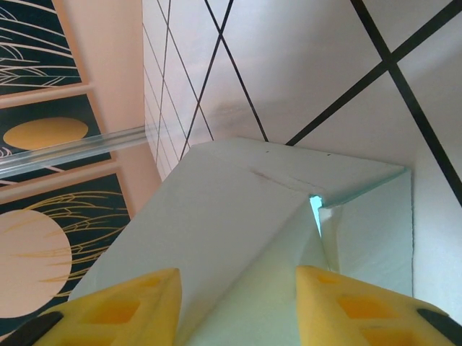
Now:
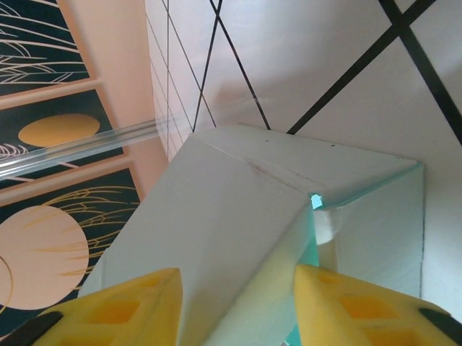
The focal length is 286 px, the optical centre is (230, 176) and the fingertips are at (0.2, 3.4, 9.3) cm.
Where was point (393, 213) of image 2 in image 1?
[387, 213]
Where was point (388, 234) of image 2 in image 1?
[383, 232]
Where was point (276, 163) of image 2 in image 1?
[278, 173]
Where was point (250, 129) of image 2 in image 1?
[249, 141]
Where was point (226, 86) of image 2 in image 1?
[225, 99]
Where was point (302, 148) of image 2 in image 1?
[301, 157]
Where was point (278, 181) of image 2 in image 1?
[281, 185]
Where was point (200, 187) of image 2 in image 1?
[204, 194]
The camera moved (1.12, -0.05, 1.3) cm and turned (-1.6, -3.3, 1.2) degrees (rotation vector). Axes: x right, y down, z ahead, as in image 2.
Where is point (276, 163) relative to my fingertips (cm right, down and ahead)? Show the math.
Match in image 1: (278, 173)
Lens distortion: small
Corrected for the turn = (278, 173) rotated by (1.6, 3.3, -1.2) degrees = (295, 164)
Disparity in x = 295 - 276 = 19 px
Pixels from centre = 295 - 230 = 65 px
Depth = (focal length · move right - pixels from centre · move ahead) / disparity = (286 · 1.12 - 65 · 1.3) / 19 = (320.32 - 84.5) / 19 = 235.82 / 19 = 12.4 cm
Right of the camera = (x - centre x) · depth / focal length = (276 - 230) · 12.4 / 286 = 2.0 cm
Down from the camera = (y - centre y) · depth / focal length = (163 - 176) · 12.4 / 286 = -0.6 cm
Offset = (right, down, depth) - fingertips = (2.0, -0.6, 12.4) - (0.2, 3.4, 9.3) = (1.8, -4.0, 3.1) cm
Between the fingers? no
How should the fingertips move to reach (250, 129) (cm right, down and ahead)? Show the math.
Match in image 1: (249, 141)
Lens distortion: small
Corrected for the turn = (249, 141) rotated by (1.6, 3.3, -1.2) degrees = (265, 132)
Disparity in x = 265 - 250 = 15 px
Pixels from centre = 265 - 230 = 35 px
Depth = (focal length · move right - pixels from centre · move ahead) / disparity = (286 · 1.12 - 35 · 1.3) / 15 = (320.32 - 45.5) / 15 = 274.82 / 15 = 18.3 cm
Right of the camera = (x - centre x) · depth / focal length = (250 - 230) · 18.3 / 286 = 1.3 cm
Down from the camera = (y - centre y) · depth / focal length = (129 - 176) · 18.3 / 286 = -3.0 cm
Offset = (right, down, depth) - fingertips = (1.3, -3.0, 18.3) - (0.2, 3.4, 9.3) = (1.1, -6.4, 9.0) cm
Between the fingers? no
